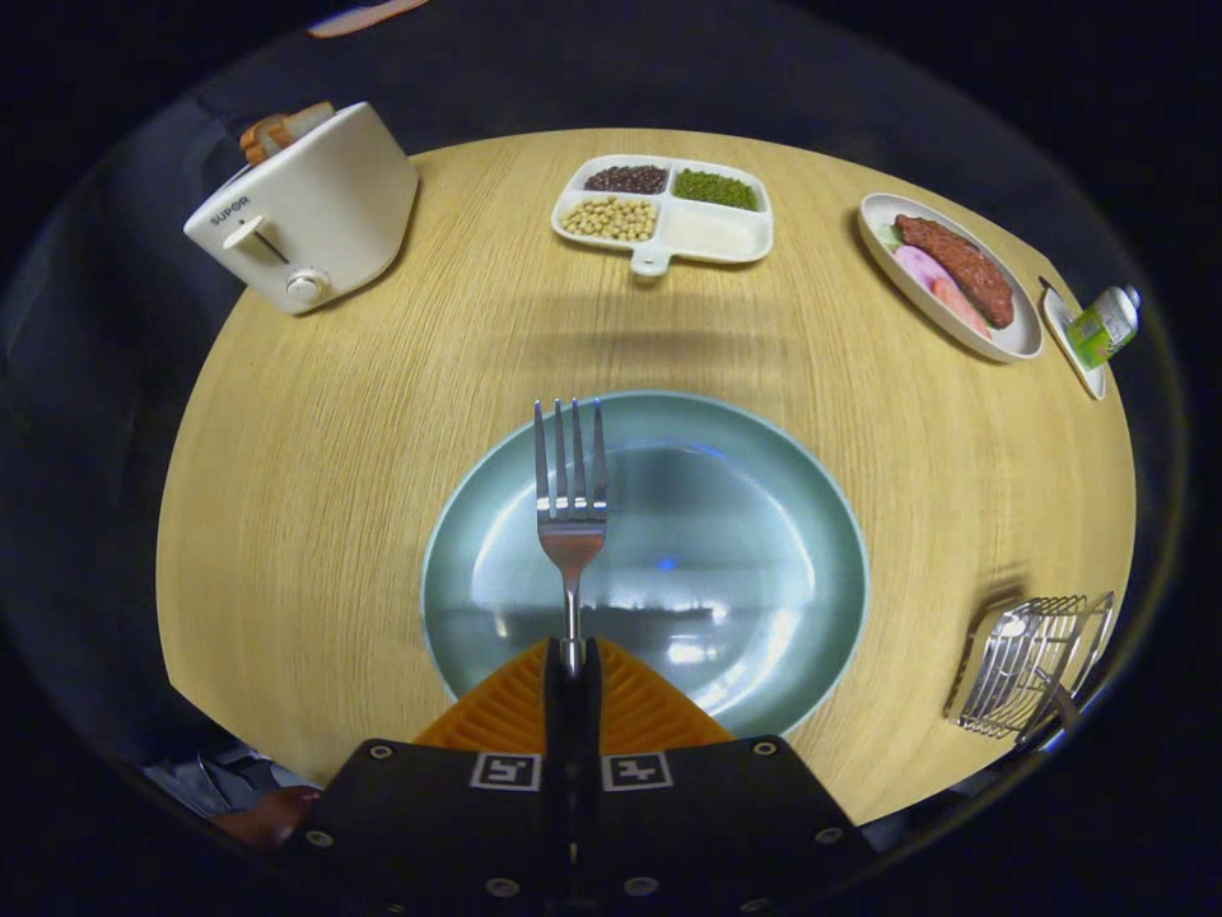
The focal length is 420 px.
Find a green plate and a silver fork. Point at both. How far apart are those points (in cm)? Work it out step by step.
Green plate: pixel (724, 583), depth ≈ 18.7 cm
Silver fork: pixel (572, 536), depth ≈ 14.4 cm
Offset across the image ≈ 8.2 cm
Depth offset = 18.7 - 14.4 = 4.3 cm
Total distance = sqrt(offset across the image^2 + depth offset^2) = sqrt(8.2^2 + 4.3^2) = 9.3 cm
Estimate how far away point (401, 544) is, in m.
0.224
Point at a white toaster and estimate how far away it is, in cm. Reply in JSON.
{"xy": [301, 224], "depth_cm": 19.1}
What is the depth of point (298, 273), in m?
0.232
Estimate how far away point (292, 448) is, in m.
0.256
